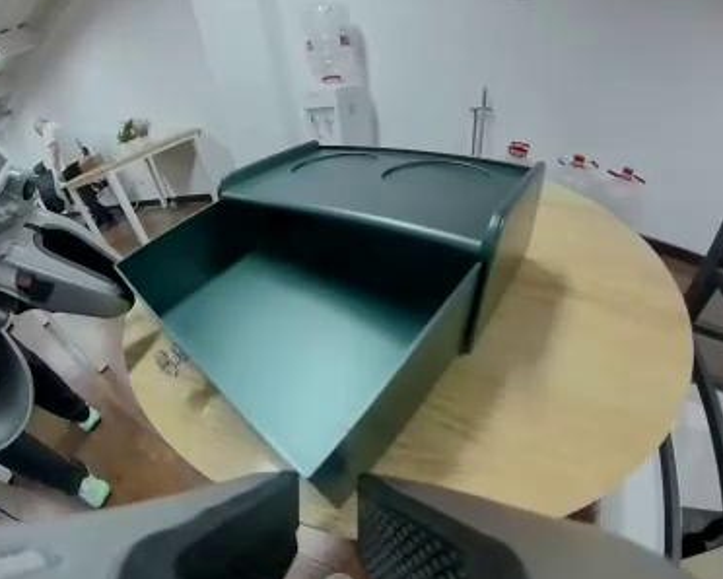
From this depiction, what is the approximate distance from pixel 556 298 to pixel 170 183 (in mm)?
3529

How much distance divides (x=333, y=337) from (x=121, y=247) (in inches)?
118.01

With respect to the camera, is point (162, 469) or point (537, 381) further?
point (162, 469)

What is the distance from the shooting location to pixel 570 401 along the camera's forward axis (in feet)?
0.473

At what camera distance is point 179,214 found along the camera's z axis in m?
2.564

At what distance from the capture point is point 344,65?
1456 mm

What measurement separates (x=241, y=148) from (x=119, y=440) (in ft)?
6.528

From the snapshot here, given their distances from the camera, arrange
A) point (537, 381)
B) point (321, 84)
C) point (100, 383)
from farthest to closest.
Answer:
point (321, 84) > point (100, 383) > point (537, 381)

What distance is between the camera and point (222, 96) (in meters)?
1.749

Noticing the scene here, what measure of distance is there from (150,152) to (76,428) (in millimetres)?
1958

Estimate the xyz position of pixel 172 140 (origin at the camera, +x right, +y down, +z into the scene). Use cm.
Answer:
(-147.7, -125.5, 200.4)

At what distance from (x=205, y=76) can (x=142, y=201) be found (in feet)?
6.312

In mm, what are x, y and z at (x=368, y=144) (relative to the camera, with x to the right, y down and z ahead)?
(53, -905, 1784)

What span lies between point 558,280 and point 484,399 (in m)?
0.142

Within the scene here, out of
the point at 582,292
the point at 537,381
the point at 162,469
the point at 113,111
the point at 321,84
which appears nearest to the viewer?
the point at 537,381

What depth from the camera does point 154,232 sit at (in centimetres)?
235.0

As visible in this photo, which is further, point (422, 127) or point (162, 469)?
point (422, 127)

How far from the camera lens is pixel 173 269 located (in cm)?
23.7

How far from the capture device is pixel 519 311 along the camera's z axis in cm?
20.4

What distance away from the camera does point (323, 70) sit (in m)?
1.468

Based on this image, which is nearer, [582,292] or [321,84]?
[582,292]

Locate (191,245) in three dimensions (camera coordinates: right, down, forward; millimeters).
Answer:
(-156, -45, 246)

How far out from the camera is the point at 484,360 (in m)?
0.174
